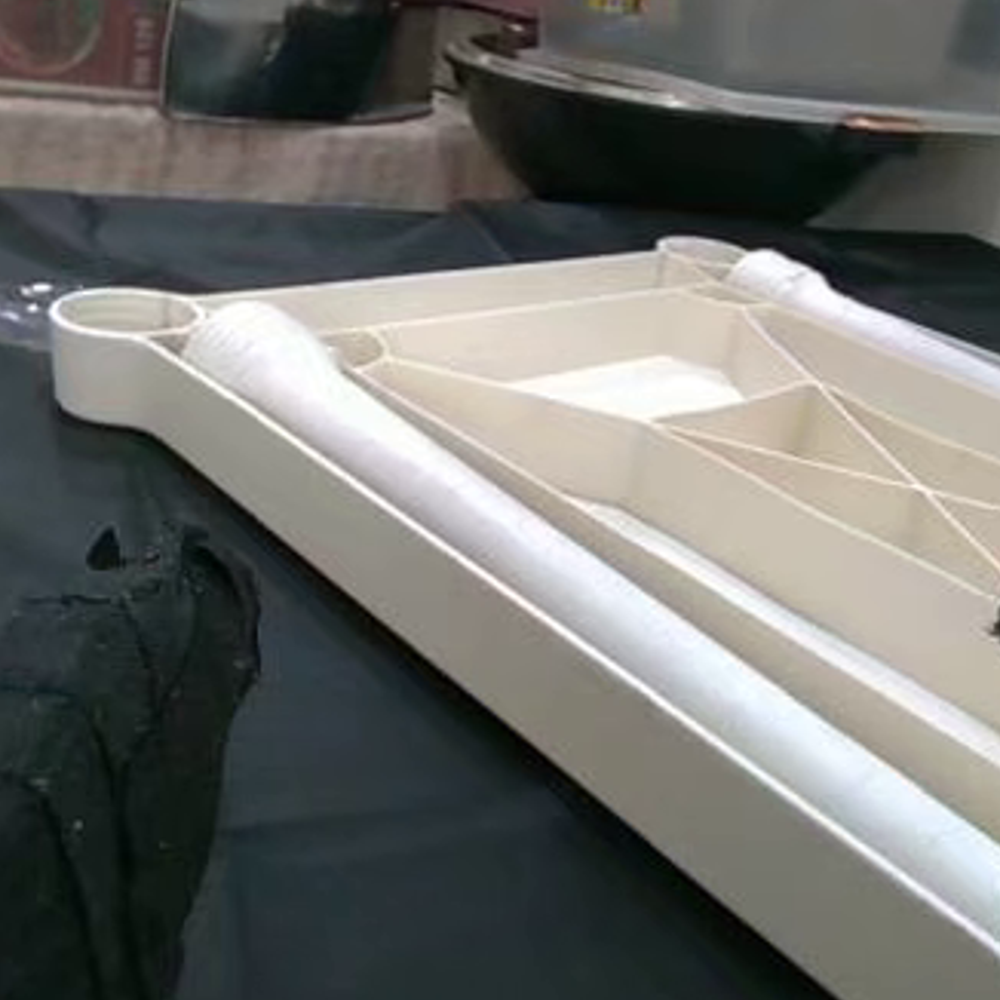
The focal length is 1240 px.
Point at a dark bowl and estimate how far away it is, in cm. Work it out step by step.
Pixel: (575, 139)
Edge pixels: (471, 102), (843, 195)
Apparent size = √((843 - 471)² + (195 - 102)²) = 383 px
Real size ≈ 26.7 cm
Depth = focal length · real size / apparent size = 1240 · 26.7 / 383 = 86.4 cm
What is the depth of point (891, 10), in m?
0.805
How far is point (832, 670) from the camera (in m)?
0.295
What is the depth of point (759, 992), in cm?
24.7
